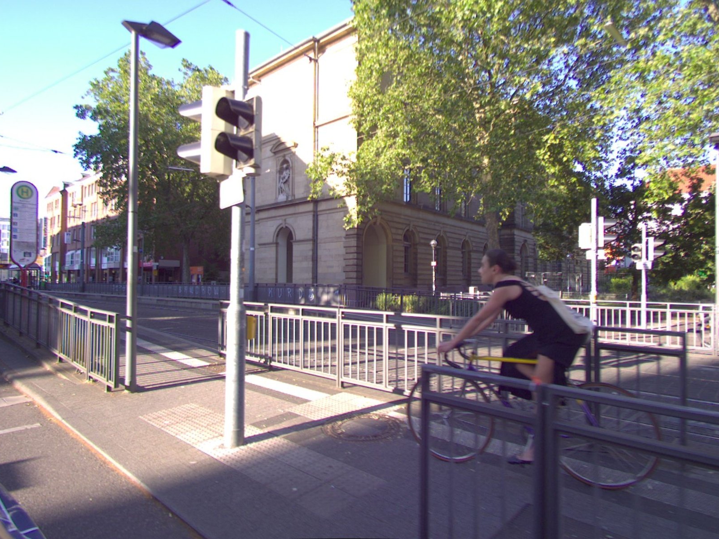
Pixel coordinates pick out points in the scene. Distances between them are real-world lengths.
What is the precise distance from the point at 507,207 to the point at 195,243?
38.4 metres

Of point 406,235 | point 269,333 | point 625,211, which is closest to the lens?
point 269,333

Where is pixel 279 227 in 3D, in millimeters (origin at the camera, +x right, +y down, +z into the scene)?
(-5311, -2695, 29601)

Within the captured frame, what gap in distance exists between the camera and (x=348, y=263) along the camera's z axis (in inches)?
1005

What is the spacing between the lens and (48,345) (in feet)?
23.7

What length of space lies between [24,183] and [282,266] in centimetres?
2016

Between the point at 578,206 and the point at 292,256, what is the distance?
57.2ft

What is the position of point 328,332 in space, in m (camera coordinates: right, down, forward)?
(-0.82, 1.62, 11.80)

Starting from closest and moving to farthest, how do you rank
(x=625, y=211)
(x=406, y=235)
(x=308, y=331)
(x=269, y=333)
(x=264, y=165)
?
1. (x=264, y=165)
2. (x=269, y=333)
3. (x=308, y=331)
4. (x=625, y=211)
5. (x=406, y=235)

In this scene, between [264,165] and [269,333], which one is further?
[269,333]

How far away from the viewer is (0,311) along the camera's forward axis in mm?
10284

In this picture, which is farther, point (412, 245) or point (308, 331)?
point (412, 245)

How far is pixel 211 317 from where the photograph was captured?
1634 centimetres

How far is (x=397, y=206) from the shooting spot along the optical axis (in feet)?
93.5

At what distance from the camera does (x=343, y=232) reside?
26.0m

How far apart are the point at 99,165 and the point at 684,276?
146ft

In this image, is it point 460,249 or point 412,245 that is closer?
point 412,245

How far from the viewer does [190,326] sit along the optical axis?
1273cm

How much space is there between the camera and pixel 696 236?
24361mm

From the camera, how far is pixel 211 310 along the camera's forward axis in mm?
20116

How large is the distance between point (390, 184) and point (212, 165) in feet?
54.1

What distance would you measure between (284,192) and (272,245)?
3602 mm

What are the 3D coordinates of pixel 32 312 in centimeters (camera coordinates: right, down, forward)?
(-612, 79, 823)
